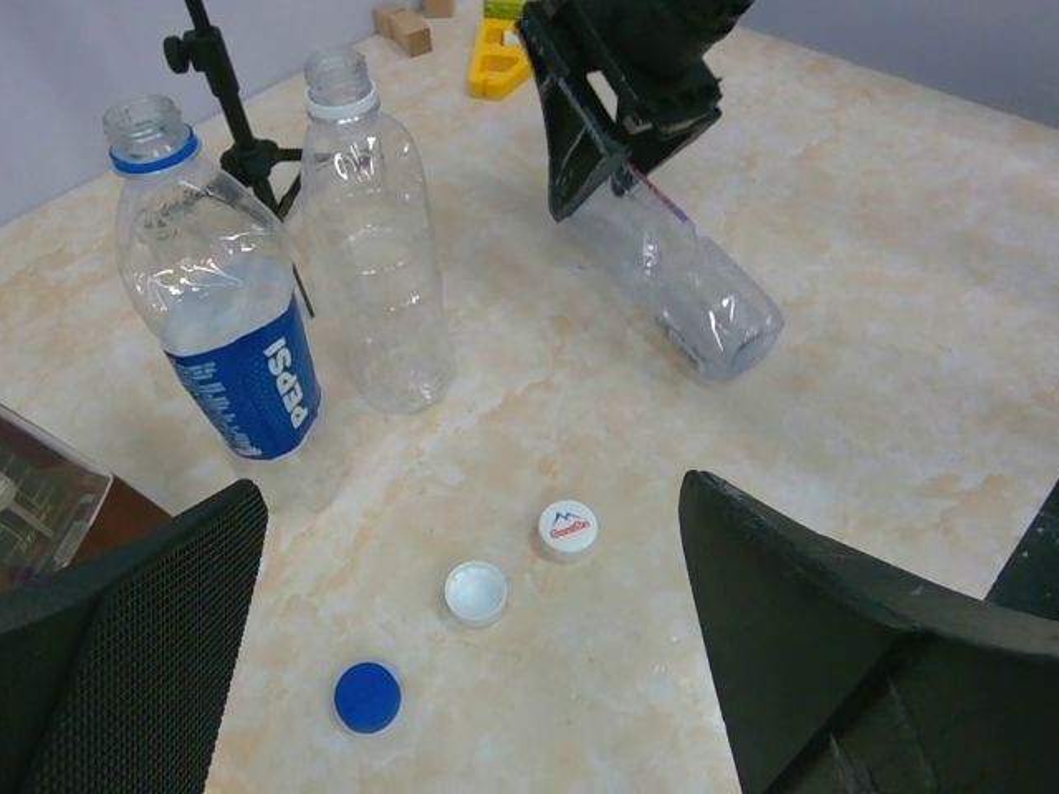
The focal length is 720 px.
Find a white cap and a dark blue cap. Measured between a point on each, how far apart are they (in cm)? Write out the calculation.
White cap: at (566, 528), depth: about 37.6 cm
Dark blue cap: at (366, 690), depth: about 33.4 cm
Offset across the image: about 12.1 cm
Depth offset = 37.6 - 33.4 = 4.2 cm
Straight-line distance = sqrt(offset across the image^2 + depth offset^2) = sqrt(12.1^2 + 4.2^2) = 12.8 cm
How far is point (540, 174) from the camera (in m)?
0.584
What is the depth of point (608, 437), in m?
0.423
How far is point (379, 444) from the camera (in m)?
0.432
